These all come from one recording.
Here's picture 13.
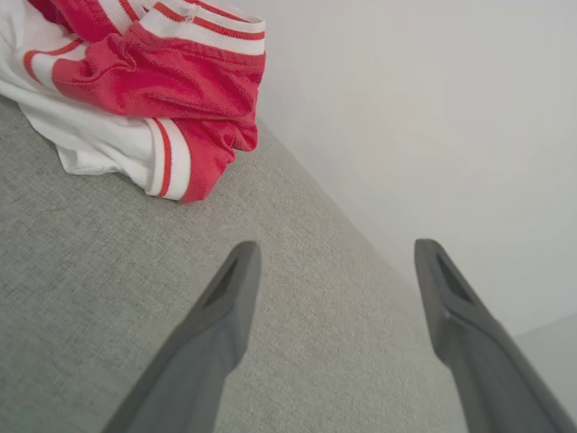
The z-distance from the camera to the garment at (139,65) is 18.3cm.
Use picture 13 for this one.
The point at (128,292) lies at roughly 19.1cm from the camera.
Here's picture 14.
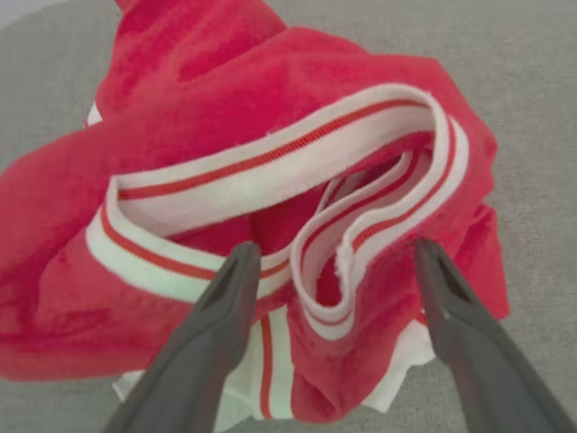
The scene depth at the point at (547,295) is 17.8cm.
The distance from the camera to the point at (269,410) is 15.3cm.
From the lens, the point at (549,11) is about 24.9cm away.
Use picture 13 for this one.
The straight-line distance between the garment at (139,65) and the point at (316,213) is 21.3cm.
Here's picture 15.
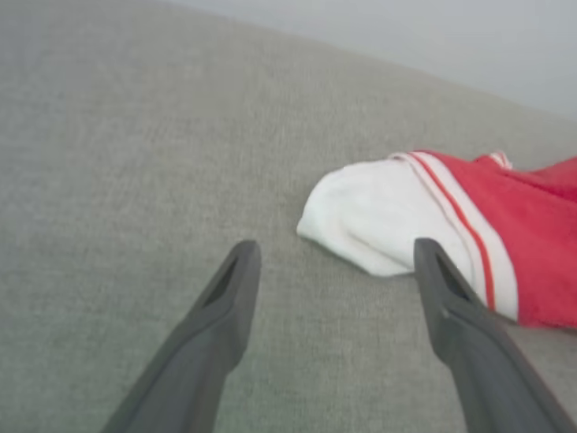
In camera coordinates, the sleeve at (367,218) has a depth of 18.3cm.
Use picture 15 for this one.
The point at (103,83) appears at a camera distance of 24.3cm.
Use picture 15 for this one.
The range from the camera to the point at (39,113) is 22.2cm.
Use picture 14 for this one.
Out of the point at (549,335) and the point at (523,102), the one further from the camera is the point at (523,102).
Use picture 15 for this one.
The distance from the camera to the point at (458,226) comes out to 18.0cm.
